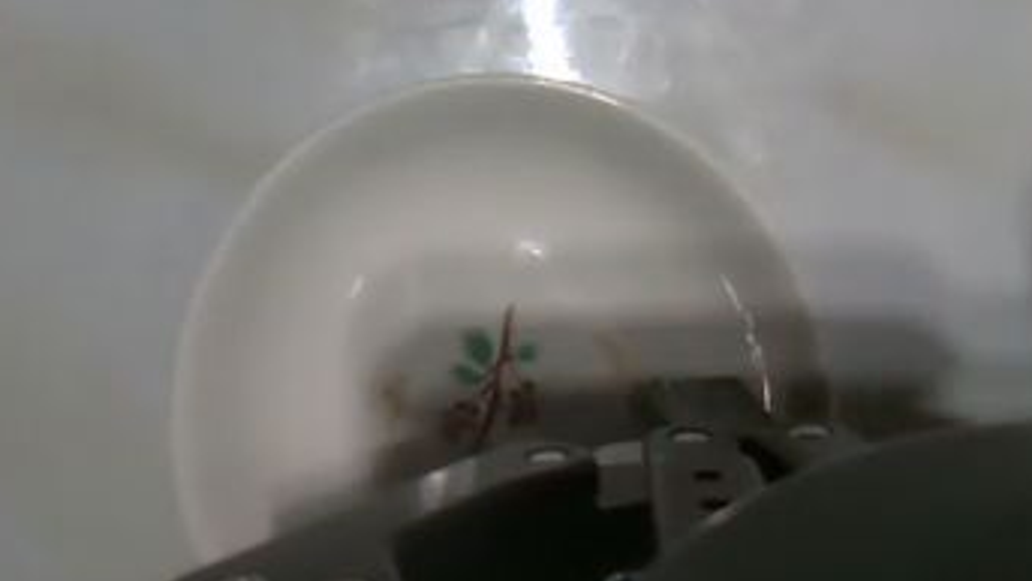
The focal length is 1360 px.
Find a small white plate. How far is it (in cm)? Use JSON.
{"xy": [497, 257], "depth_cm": 22.7}
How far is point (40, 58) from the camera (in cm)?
23.5
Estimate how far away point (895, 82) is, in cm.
23.1
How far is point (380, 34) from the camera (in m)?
0.23
